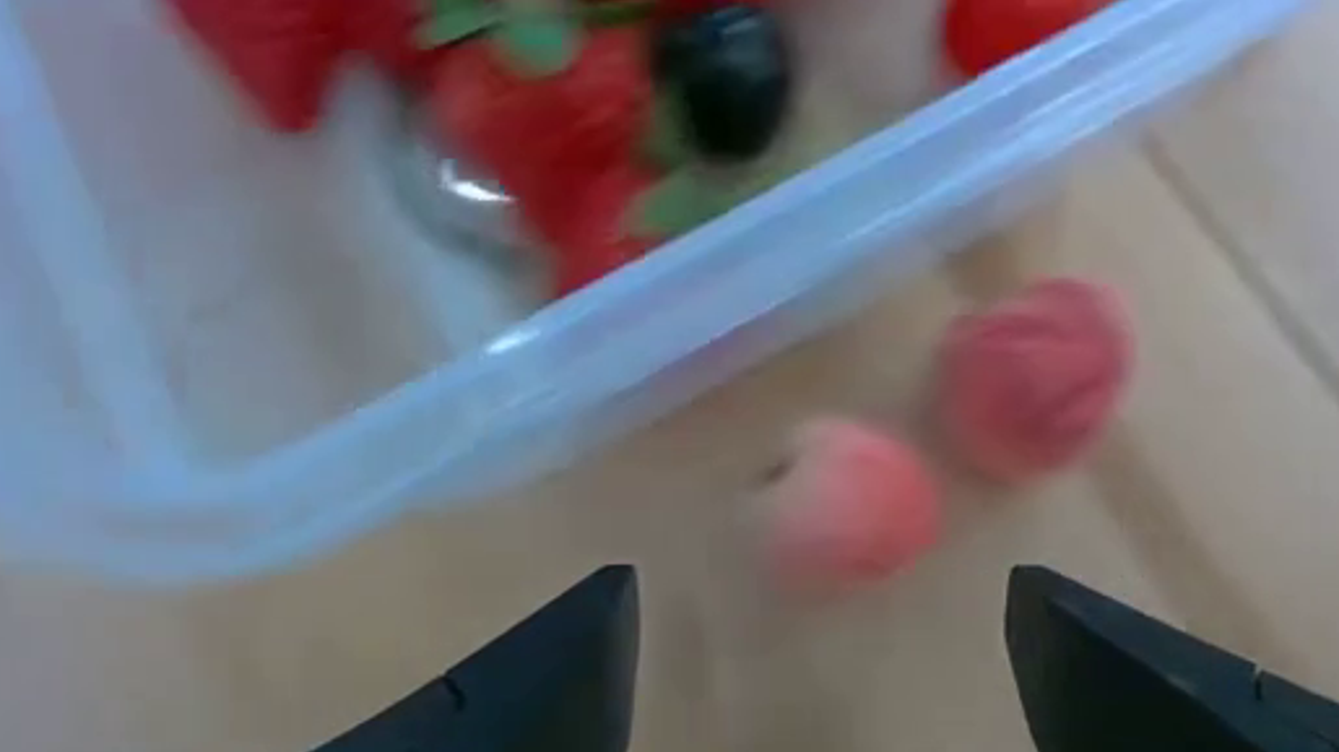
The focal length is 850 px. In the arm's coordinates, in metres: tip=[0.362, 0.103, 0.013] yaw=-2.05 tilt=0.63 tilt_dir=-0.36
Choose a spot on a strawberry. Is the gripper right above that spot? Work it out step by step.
Strawberry: at (269, 32)
Where the gripper would land: (846, 617)
Gap right in the picture ≈ -0.092 m
Gap up in the picture ≈ 0.091 m
Picture right, in the arm's axes = (cos(yaw), sin(yaw)) = (cos(-2.05), sin(-2.05)) = (-0.461, -0.887)
Picture up, in the arm's axes = (-sin(yaw), cos(yaw)) = (0.887, -0.461)
Move = gap right × picture right + gap up × picture up = -0.092 × (-0.461, -0.887) + 0.091 × (0.887, -0.461) = (0.123, 0.040) m
New position = tip + move = (0.362, 0.103) + (0.123, 0.040) = (0.485, 0.143) m
Length of the move = √(0.123² + 0.040²) = 0.129 m
Lined up (within 0.02 m)? 0.129 ≥ 0.02, so no
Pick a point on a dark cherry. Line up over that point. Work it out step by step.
Dark cherry: at (721, 53)
Where the gripper would land: (846, 617)
Gap right in the picture ≈ -0.018 m
Gap up in the picture ≈ 0.082 m
Picture right, in the arm's axes = (cos(yaw), sin(yaw)) = (cos(-2.05), sin(-2.05)) = (-0.461, -0.887)
Picture up, in the arm's axes = (-sin(yaw), cos(yaw)) = (0.887, -0.461)
Move = gap right × picture right + gap up × picture up = -0.018 × (-0.461, -0.887) + 0.082 × (0.887, -0.461) = (0.081, -0.022) m
New position = tip + move = (0.362, 0.103) + (0.081, -0.022) = (0.443, 0.081) m
Length of the move = √(0.081² + (-0.022)²) = 0.084 m
Lined up to begin with (within 0.02 m)? 0.084 ≥ 0.02, so no
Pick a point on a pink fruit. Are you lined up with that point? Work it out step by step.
Pink fruit: at (1038, 355)
Where the gripper would land: (846, 617)
Gap right in the picture ≈ 0.028 m
Gap up in the picture ≈ 0.035 m
Picture right, in the arm's axes = (cos(yaw), sin(yaw)) = (cos(-2.05), sin(-2.05)) = (-0.461, -0.887)
Picture up, in the arm's axes = (-sin(yaw), cos(yaw)) = (0.887, -0.461)
Move = gap right × picture right + gap up × picture up = 0.028 × (-0.461, -0.887) + 0.035 × (0.887, -0.461) = (0.018, -0.041) m
New position = tip + move = (0.362, 0.103) + (0.018, -0.041) = (0.380, 0.062) m
Length of the move = √(0.018² + (-0.041)²) = 0.045 m
Lined up (within 0.02 m)? 0.045 ≥ 0.02, so no
